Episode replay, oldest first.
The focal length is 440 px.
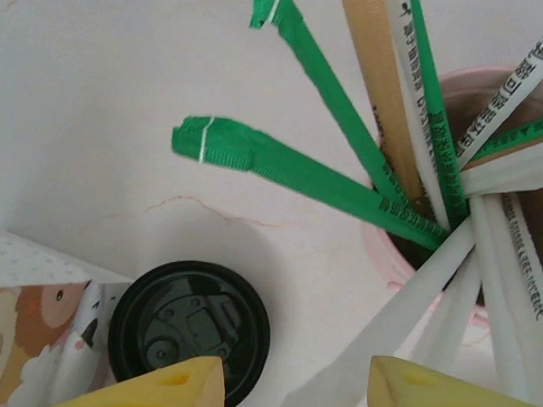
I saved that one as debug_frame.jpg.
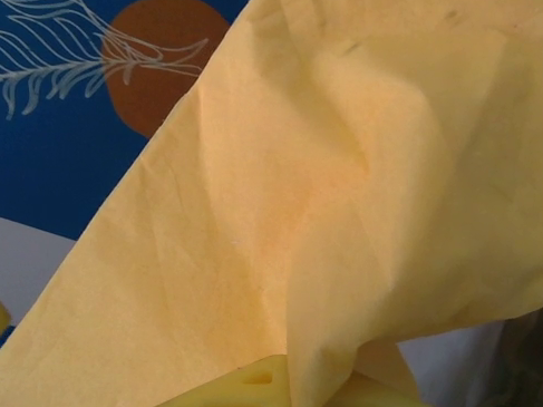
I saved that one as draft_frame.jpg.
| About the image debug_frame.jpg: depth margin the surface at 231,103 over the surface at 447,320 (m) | 0.157 |
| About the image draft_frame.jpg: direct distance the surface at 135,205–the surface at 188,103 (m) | 0.026 |
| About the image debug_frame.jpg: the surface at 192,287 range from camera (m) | 0.261 |
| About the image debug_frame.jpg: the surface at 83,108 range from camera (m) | 0.325 |
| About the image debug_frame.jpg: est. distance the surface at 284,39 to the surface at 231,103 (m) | 0.198 |
